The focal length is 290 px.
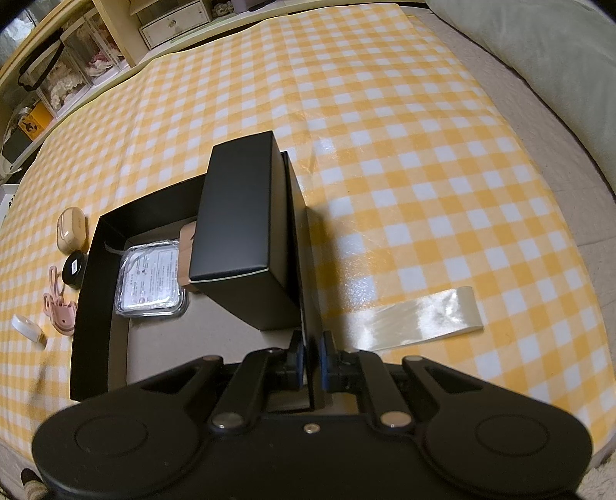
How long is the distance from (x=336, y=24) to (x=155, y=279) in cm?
50.4

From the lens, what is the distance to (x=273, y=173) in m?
0.151

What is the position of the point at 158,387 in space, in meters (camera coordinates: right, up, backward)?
(-0.042, -0.032, -0.065)

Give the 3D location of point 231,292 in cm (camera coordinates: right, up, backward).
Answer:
(-4.1, -1.2, -13.9)

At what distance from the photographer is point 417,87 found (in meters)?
0.293

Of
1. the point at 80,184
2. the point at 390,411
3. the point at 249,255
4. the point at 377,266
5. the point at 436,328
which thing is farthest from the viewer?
the point at 80,184

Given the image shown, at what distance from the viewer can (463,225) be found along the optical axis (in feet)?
0.720

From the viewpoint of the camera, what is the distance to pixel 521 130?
0.253 m

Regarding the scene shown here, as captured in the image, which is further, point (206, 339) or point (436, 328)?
point (206, 339)

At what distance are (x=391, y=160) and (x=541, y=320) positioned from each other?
0.198m

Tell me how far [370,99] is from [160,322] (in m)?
0.332

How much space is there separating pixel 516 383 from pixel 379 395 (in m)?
0.169

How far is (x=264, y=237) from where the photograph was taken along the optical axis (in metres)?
0.130

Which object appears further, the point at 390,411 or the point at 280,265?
the point at 280,265

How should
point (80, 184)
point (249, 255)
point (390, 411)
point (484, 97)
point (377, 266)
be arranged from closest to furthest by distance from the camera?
point (390, 411), point (249, 255), point (377, 266), point (484, 97), point (80, 184)

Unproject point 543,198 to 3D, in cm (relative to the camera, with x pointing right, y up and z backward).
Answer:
(23.1, 7.0, -21.4)

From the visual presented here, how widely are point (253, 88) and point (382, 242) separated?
0.292m

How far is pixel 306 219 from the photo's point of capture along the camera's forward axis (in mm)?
230

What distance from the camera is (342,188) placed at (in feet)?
0.831

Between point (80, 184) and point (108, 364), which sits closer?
point (108, 364)

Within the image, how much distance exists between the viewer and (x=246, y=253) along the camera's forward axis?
128mm

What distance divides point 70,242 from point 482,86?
1.947ft

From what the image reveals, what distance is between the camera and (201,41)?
44.0 centimetres
